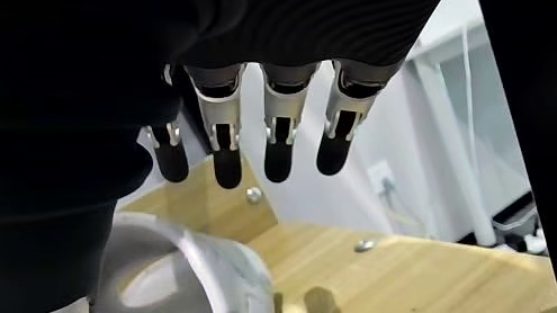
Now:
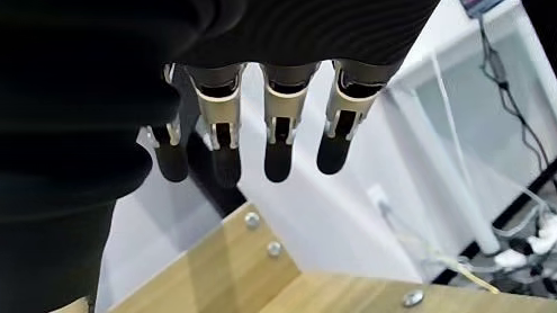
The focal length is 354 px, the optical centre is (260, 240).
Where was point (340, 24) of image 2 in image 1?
on the gripper
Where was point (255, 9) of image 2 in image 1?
on the gripper
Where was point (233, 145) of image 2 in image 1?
on the gripper
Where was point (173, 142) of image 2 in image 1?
on the gripper
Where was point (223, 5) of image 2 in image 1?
on the gripper
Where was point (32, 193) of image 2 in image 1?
on the gripper
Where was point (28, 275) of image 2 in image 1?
on the gripper
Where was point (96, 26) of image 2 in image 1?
on the gripper
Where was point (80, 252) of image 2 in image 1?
on the gripper
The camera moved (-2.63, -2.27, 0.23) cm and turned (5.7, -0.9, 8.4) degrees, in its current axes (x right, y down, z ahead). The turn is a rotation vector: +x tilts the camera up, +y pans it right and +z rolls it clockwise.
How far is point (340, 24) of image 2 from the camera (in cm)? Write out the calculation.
In image 1: it moves with the camera, so can't triangulate
Depth by eye ≈ 7.4 cm
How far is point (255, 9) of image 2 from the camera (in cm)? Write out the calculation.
In image 1: it moves with the camera, so can't triangulate
Depth by eye ≈ 6.8 cm
